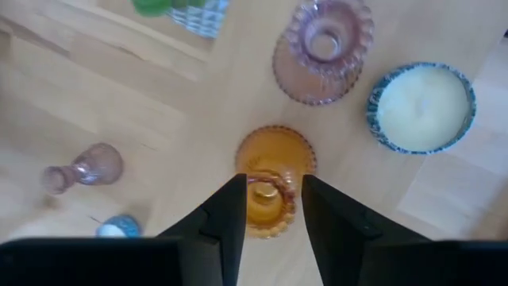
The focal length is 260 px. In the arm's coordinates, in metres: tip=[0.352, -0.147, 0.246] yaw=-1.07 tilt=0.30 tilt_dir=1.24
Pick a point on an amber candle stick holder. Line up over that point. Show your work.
Amber candle stick holder: pixel (275, 156)
Spot straight below the gripper: (292, 149)
Error right in the picture ≈ -0.012 m
Error up in the picture ≈ -0.006 m
Picture right, in the arm's axes = (cos(yaw), sin(yaw)) = (cos(-1.07), sin(-1.07)) = (0.480, -0.877)
Picture up, in the arm's axes = (-sin(yaw), cos(yaw)) = (0.877, 0.480)
Move = error right * picture right + error up * picture up = -0.012 * (0.480, -0.877) + (-0.006) * (0.877, 0.480) = (-0.011, 0.008) m
New position = tip + move = (0.352, -0.147) + (-0.011, 0.008) = (0.341, -0.139) m
Distance to move = sqrt((-0.011)^2 + 0.008^2) = 0.014 m
Lined up before the move (within 0.02 m)? 0.014 < 0.02, so yes
